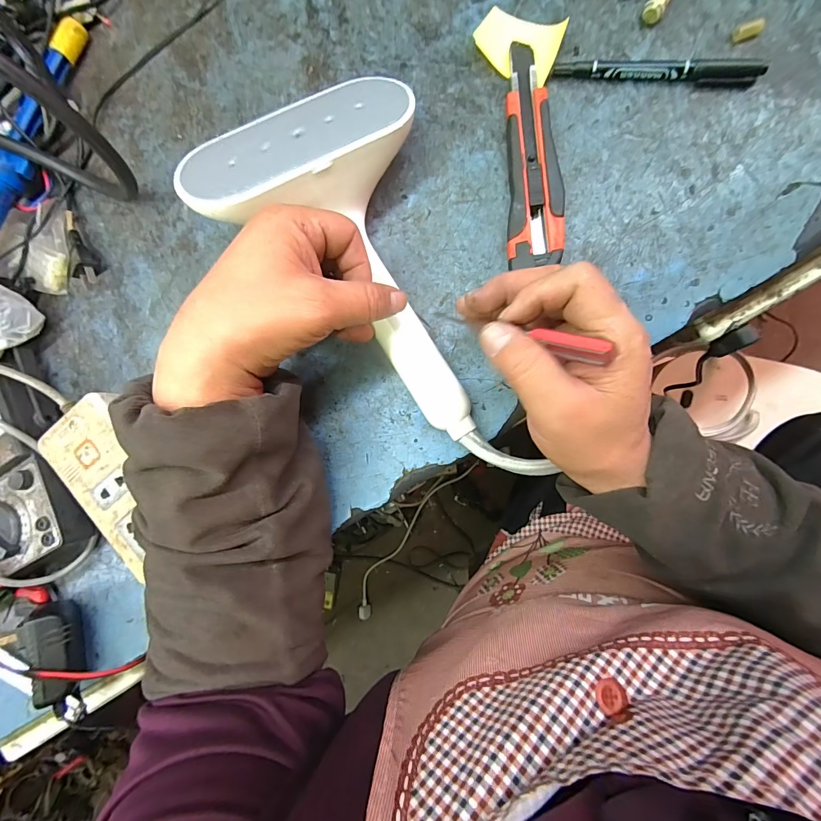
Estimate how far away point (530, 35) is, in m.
0.282
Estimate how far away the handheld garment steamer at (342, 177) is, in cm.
28.5
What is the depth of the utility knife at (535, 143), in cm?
28.8
